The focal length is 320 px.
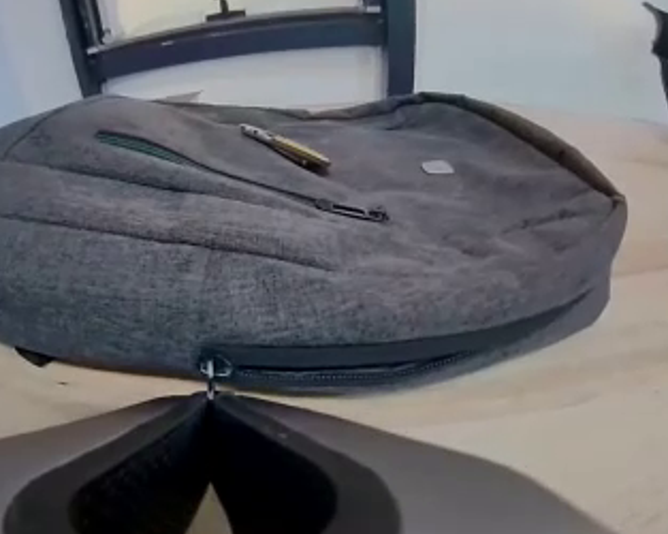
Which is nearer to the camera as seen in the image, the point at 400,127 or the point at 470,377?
the point at 470,377

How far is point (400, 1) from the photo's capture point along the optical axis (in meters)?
0.684

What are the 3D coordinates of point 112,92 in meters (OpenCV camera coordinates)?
(-0.634, -0.532, 0.724)

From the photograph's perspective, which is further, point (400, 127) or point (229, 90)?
point (229, 90)

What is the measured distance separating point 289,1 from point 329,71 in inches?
8.86

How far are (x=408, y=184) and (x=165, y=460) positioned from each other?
21.0 cm

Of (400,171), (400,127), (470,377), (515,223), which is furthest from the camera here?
(400,127)

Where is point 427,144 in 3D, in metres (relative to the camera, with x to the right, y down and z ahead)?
(0.085, -0.103, 0.278)

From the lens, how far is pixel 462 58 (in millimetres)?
822

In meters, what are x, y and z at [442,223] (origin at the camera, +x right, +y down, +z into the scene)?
(0.062, -0.024, 0.189)

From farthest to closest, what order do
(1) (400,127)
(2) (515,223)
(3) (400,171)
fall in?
(1) (400,127)
(3) (400,171)
(2) (515,223)

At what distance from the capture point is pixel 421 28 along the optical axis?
76.1 cm

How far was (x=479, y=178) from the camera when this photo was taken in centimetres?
22.8

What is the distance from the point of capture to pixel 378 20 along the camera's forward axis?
73.3 centimetres

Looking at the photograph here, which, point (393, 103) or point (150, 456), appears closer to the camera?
point (150, 456)

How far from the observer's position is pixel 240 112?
307 millimetres

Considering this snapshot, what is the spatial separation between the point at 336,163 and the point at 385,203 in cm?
5.9

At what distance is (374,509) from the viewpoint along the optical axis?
0.051 metres

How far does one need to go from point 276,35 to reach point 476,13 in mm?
553

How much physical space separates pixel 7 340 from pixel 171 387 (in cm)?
9.5

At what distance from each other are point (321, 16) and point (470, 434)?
0.923m

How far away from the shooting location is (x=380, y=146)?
0.882 ft

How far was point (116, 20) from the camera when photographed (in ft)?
2.069
